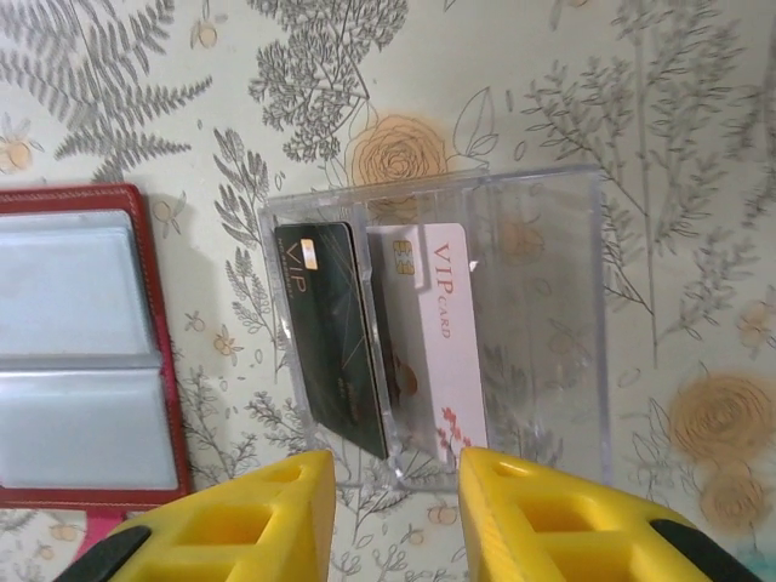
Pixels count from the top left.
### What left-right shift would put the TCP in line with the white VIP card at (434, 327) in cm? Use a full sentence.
The horizontal offset in the image from the tool tip to the white VIP card at (434, 327) is 1.3 cm to the right.

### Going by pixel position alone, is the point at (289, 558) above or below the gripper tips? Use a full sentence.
In the photo, the point at (289, 558) is below the gripper tips.

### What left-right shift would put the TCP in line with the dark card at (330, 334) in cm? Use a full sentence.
The horizontal offset in the image from the tool tip to the dark card at (330, 334) is 2.3 cm to the left.

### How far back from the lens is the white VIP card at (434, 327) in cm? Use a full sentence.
The camera is separated from the white VIP card at (434, 327) by 15.6 cm.

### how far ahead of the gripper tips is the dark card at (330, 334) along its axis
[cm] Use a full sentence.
The approach depth from the fingertips to the dark card at (330, 334) is about 8.2 cm.

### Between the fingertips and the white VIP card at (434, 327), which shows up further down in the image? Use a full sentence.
The fingertips are further down in the image.

